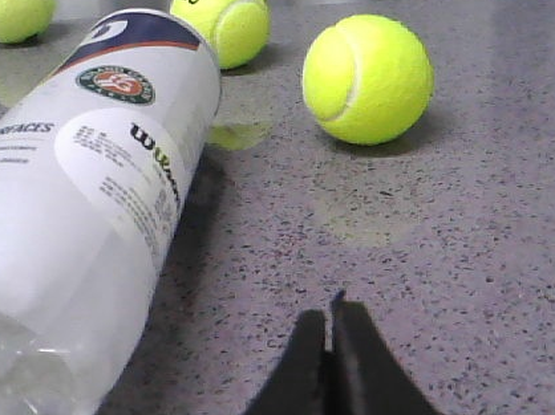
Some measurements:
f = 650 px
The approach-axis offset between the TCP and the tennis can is 7 centimeters.
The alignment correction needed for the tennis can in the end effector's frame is 7 centimeters left and 0 centimeters up.
